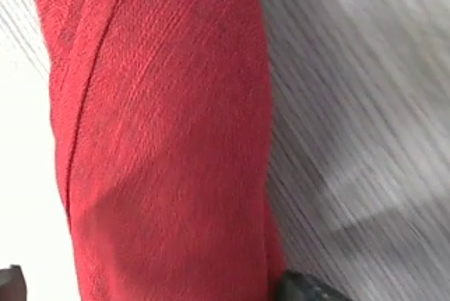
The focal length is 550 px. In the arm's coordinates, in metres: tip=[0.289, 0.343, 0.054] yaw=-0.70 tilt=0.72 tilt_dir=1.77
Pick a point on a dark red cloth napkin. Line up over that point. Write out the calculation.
Dark red cloth napkin: pixel (162, 100)
Where the gripper would land: (152, 283)
Gap right in the picture ~ 0.006 m
Gap up in the picture ~ 0.052 m
Picture right, in the arm's axes = (cos(yaw), sin(yaw)) = (cos(-0.70), sin(-0.70)) = (0.765, -0.644)
Picture up, in the arm's axes = (-sin(yaw), cos(yaw)) = (0.644, 0.765)
Move = gap right * picture right + gap up * picture up = 0.006 * (0.765, -0.644) + 0.052 * (0.644, 0.765) = (0.038, 0.036) m
Target = tip + move = (0.289, 0.343) + (0.038, 0.036) = (0.327, 0.379) m
Length of the move = sqrt(0.038**2 + 0.036**2) = 0.052 m
Lined up to begin with (within 0.02 m)? 0.052 >= 0.02, so no
